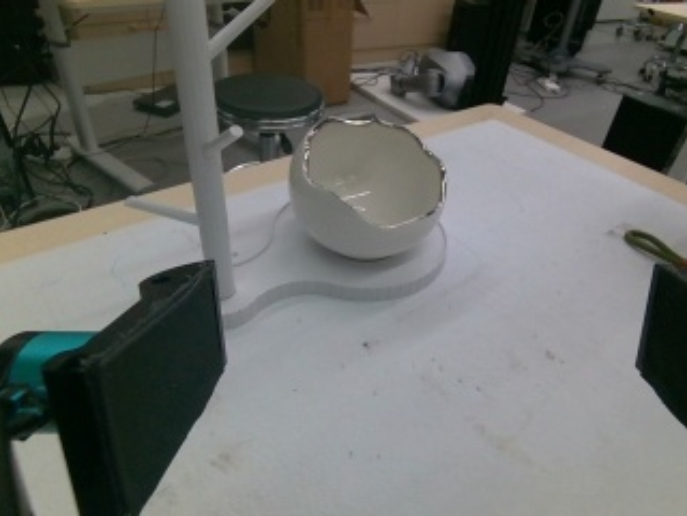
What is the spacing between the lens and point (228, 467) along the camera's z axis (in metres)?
0.281

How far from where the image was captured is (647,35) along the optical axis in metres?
3.927

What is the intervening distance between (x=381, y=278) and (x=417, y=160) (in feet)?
0.383

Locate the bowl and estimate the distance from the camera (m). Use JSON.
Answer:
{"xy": [368, 198], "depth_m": 0.449}

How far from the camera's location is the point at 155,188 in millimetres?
1740

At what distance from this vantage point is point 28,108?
218.8cm

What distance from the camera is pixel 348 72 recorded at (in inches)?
95.46

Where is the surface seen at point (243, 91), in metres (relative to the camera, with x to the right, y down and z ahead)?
(-0.269, -0.454, 1.299)

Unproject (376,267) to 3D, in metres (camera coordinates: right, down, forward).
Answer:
(0.030, 0.009, 0.413)

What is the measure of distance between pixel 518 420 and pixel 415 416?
0.072 m

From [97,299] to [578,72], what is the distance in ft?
12.186

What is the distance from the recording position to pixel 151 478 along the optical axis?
0.067m

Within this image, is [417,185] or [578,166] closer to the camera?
[417,185]

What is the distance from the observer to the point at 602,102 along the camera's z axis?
9.451ft

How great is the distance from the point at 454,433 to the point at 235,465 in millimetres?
139

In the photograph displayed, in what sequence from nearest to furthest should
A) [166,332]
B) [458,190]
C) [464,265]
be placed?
[166,332], [464,265], [458,190]

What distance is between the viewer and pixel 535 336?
14.79 inches
